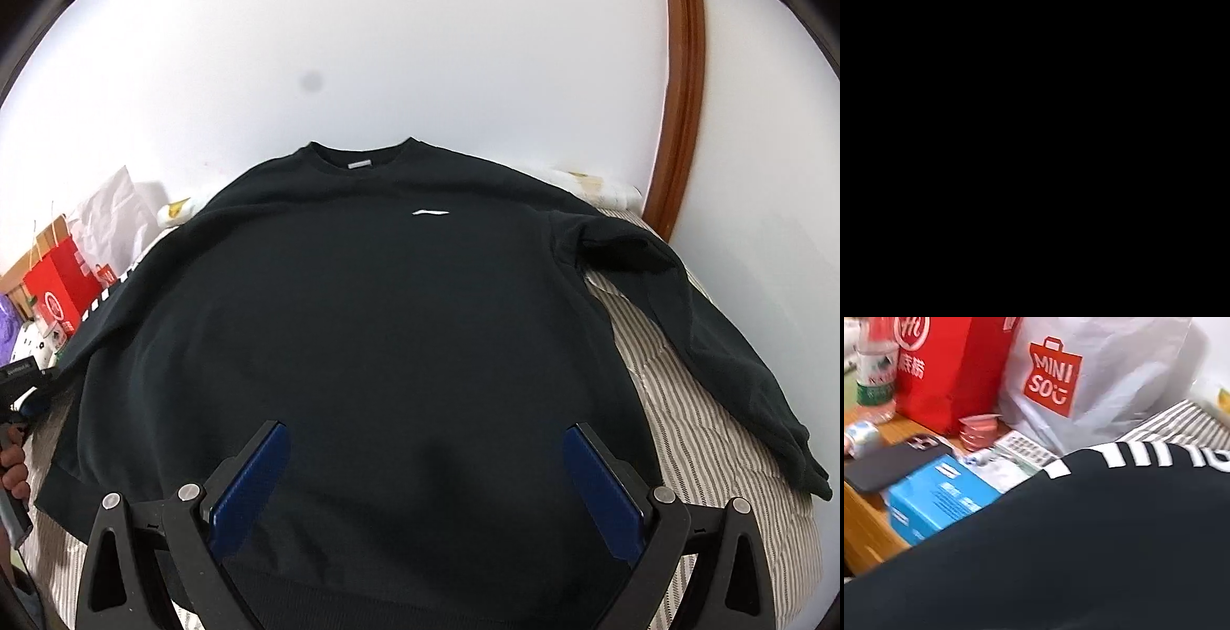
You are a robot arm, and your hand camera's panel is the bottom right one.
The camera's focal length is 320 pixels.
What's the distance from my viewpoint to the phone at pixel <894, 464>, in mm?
Around 369mm.
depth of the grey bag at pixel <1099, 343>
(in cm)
The depth is 37.3cm.
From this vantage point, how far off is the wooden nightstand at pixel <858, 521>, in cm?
Its depth is about 39.2cm.
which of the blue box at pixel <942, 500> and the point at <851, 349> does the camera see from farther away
The point at <851, 349> is further away.
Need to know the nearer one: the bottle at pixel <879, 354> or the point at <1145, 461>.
The point at <1145, 461>.
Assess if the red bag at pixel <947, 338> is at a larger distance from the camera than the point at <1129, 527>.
yep
